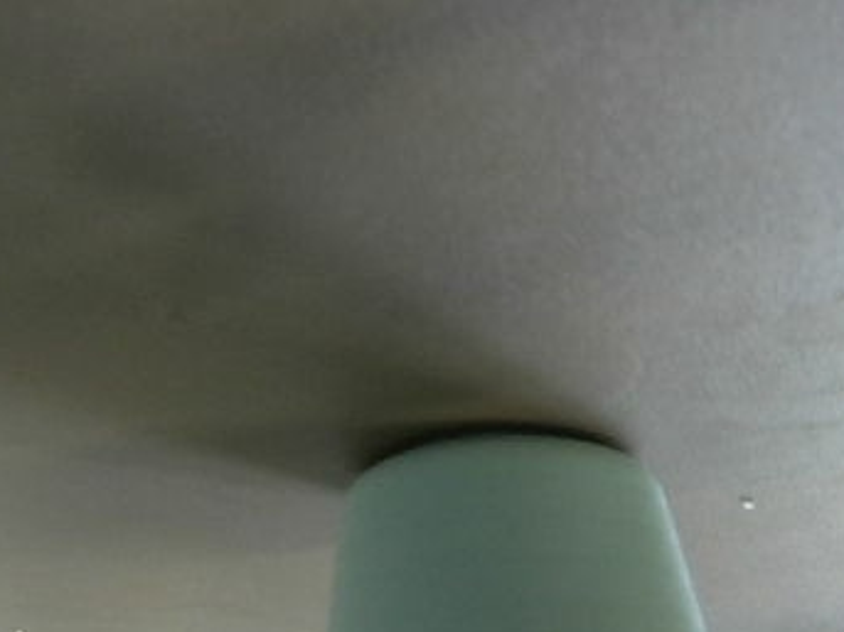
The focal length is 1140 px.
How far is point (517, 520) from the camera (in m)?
0.170
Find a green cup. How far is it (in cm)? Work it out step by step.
Location: (508, 613)
Edges: (330, 608), (700, 608)
Span in pixels = 700 - 330 = 370 px
Real span ≈ 5.6 cm
Depth = focal length · real span / span in pixels = 1140 · 5.6 / 370 = 17.3 cm
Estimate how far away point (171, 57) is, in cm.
10.5
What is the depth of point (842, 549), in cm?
25.8
